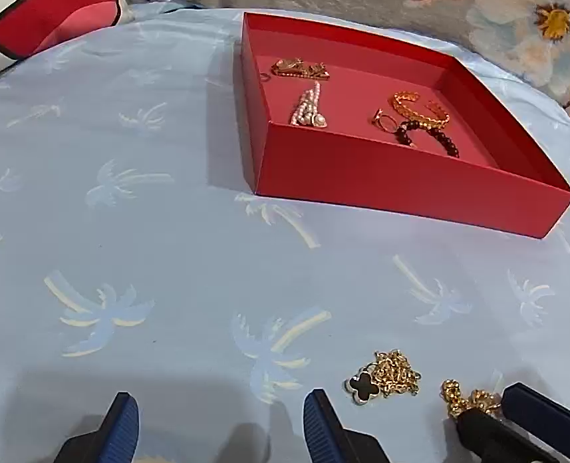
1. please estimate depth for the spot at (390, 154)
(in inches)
Roughly 8.8 in from the viewpoint.
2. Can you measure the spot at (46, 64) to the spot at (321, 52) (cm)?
The distance is about 28.1 cm.
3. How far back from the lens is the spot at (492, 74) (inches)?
The depth is 19.5 in.
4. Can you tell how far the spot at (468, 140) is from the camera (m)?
0.372 m or so.
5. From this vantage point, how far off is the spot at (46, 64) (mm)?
It's about 334 mm away.
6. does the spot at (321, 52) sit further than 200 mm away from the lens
yes
